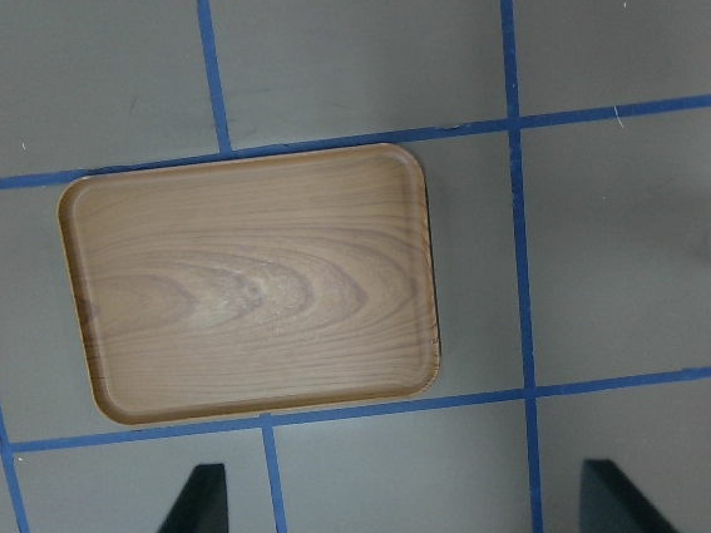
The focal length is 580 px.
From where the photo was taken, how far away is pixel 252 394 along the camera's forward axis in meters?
0.528

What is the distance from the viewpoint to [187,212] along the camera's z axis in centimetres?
49.7

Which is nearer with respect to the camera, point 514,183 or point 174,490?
point 514,183

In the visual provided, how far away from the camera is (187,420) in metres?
0.531

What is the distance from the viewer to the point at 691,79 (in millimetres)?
484

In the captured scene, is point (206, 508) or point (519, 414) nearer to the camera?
point (206, 508)

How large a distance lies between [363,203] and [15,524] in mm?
448

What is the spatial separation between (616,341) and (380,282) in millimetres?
220

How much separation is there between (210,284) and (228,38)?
0.675 feet

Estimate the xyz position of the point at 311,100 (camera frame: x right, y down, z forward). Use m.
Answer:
(-0.037, -0.138, 0.484)

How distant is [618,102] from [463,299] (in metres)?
0.210

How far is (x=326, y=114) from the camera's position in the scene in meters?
0.486

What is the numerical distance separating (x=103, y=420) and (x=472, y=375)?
1.111 ft

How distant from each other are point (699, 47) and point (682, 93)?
0.039 metres

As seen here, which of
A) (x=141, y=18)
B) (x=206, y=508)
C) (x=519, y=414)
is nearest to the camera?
(x=206, y=508)

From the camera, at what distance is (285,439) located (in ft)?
1.761

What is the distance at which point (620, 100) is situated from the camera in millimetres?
487

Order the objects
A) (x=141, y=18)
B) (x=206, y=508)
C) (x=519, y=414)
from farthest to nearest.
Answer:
(x=519, y=414)
(x=141, y=18)
(x=206, y=508)

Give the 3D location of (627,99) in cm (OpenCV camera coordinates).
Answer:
(22.7, -13.9, 48.6)

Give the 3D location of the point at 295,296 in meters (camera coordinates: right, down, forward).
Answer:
(-0.053, 0.027, 0.511)

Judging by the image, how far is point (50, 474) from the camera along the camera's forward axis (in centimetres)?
54.0

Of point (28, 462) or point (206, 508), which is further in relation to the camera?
point (28, 462)

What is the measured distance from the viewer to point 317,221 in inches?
19.68
